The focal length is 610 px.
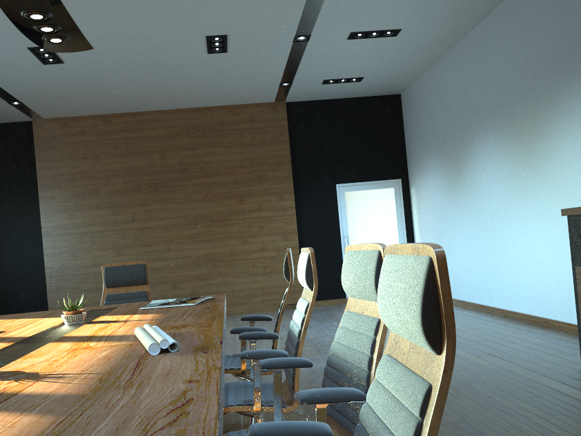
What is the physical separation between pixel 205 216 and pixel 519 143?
5566 millimetres

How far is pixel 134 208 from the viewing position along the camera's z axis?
1062 centimetres

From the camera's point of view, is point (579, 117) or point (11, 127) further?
point (11, 127)

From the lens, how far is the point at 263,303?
1076cm

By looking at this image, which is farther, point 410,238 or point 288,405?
point 410,238

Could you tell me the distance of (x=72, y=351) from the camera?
240 cm

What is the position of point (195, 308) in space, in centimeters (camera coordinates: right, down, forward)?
(-60, 57, 386)

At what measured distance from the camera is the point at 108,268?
17.1 ft

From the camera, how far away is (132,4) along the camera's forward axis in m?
6.22

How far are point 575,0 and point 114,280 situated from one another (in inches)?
193

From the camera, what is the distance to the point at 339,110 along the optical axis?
11189mm

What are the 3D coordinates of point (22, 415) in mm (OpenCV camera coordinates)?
(-632, 466, 1408)

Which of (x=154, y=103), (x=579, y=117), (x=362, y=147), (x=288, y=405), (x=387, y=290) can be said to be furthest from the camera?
(x=362, y=147)

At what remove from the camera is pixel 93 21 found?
656cm

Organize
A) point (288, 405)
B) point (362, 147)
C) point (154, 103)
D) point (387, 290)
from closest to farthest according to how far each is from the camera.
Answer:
point (387, 290)
point (288, 405)
point (154, 103)
point (362, 147)

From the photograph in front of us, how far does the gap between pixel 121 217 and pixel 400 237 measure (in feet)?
16.4

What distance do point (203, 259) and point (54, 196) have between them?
2.78 meters

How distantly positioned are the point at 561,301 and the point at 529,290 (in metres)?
0.66

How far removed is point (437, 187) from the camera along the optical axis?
9.78m

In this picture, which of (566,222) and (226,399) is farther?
(566,222)

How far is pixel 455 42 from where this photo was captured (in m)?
8.56

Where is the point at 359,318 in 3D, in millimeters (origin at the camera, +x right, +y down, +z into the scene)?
(254, 373, 2262)

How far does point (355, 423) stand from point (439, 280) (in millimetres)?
1112
